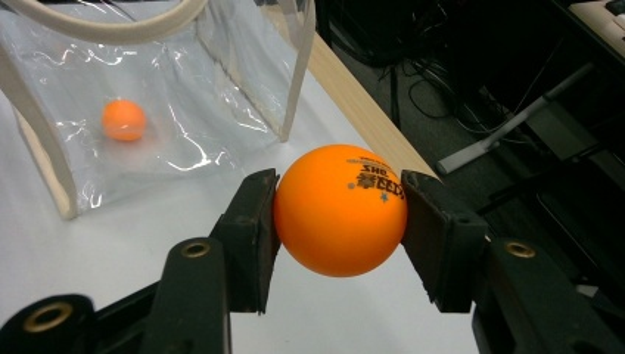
Pick the farther one: the spot at pixel <230, 40> or the spot at pixel <521, 120>.
Answer:
spot at pixel <521, 120>
Pick the farther one: the spot at pixel <400, 30> or the bag @ <123, 118>.
Answer:
spot at pixel <400, 30>
Pick the farther one: the spot at pixel <327, 132> or the spot at pixel <131, 27>.
Answer:
spot at pixel <327, 132>
I'd like the distance from the camera to the spot at pixel <466, 103>. Report lengths in centimeters. A rough figure will do. Just the number.
Answer:
169
How far apart are the spot at pixel <327, 132> and the bag @ <123, 118> in real space, point to point in centimeters? A rough figure will do. Just the number.
Answer:
24
Report the depth value at the spot at pixel <423, 30>. Report lengths in centimeters. A rough figure will do. Just the number.
Answer:
168
